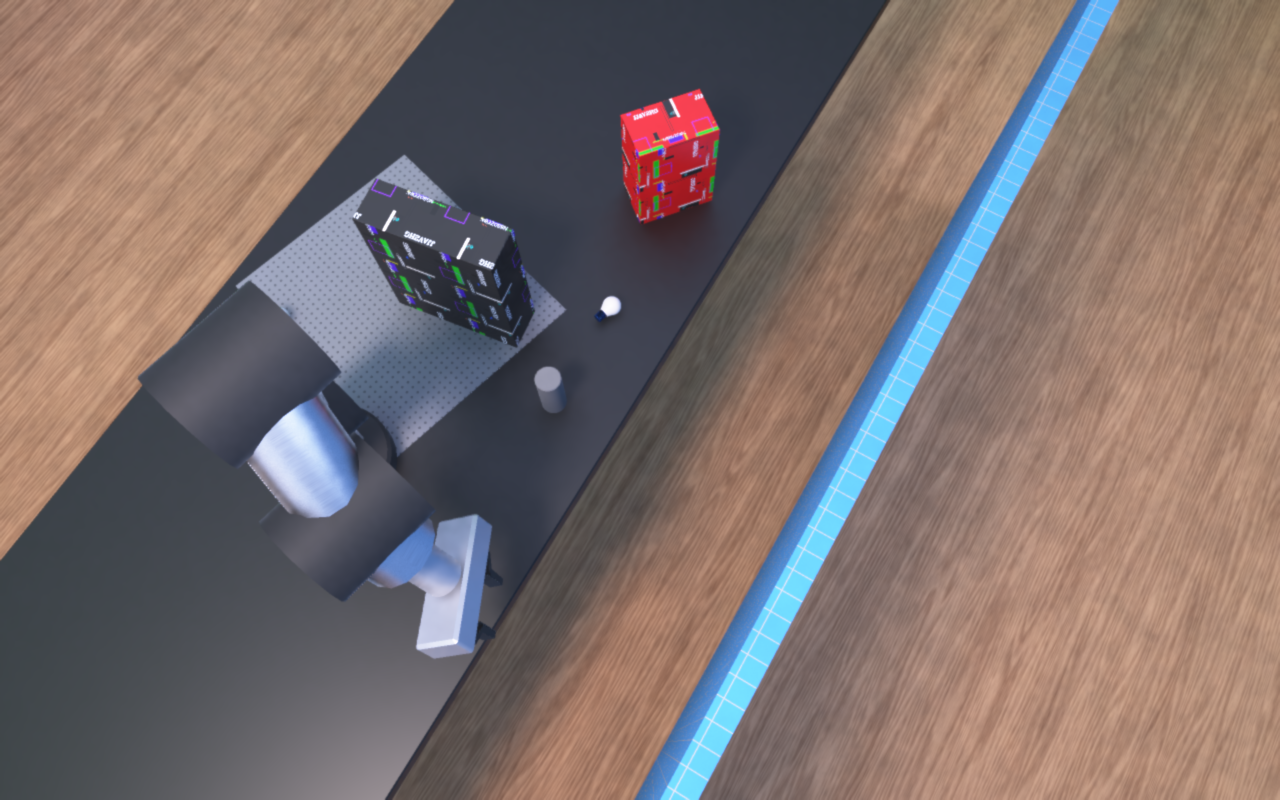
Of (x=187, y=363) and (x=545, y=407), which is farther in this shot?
(x=545, y=407)

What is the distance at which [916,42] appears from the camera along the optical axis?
2.149m

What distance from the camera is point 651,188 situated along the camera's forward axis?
3.974ft

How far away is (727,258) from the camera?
4.208 ft

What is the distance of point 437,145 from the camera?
1.331m

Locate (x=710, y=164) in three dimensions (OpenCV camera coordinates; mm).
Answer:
(89, -297, 1212)

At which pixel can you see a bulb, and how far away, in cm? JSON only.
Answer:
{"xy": [608, 308], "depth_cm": 122.2}

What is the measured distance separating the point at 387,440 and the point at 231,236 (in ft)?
3.552

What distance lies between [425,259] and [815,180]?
1178 mm

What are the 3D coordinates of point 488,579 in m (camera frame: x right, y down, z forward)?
(-0.157, 0.186, 0.997)

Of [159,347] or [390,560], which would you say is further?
[159,347]

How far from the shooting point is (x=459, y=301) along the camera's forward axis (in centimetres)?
115.3

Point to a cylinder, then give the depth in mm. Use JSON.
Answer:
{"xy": [550, 389], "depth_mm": 1122}

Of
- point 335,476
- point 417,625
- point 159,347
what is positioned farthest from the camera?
point 159,347

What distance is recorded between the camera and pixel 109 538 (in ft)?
3.771

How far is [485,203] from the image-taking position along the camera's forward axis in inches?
51.15

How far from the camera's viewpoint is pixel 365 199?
105.6 centimetres

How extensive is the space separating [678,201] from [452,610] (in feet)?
2.052

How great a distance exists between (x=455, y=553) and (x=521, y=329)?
360 millimetres
